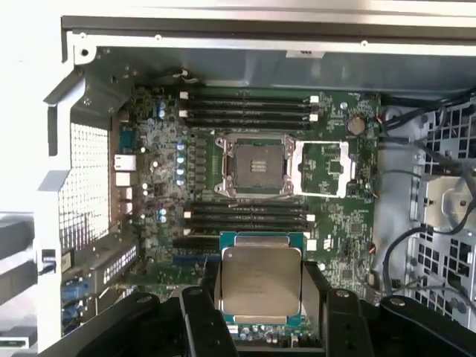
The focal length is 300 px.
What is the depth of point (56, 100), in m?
0.21
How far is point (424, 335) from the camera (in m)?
0.09
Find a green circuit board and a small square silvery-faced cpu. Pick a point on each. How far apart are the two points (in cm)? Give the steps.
Green circuit board: at (335, 216), depth ≈ 36.1 cm
Small square silvery-faced cpu: at (262, 280), depth ≈ 15.9 cm
Gap across the image ≈ 10.6 cm
Depth gap = 36.1 - 15.9 = 20.2 cm
Straight-line distance = √(gap across the image² + depth gap²) = √(10.6² + 20.2²) = 22.8 cm
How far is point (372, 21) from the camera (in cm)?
19.3
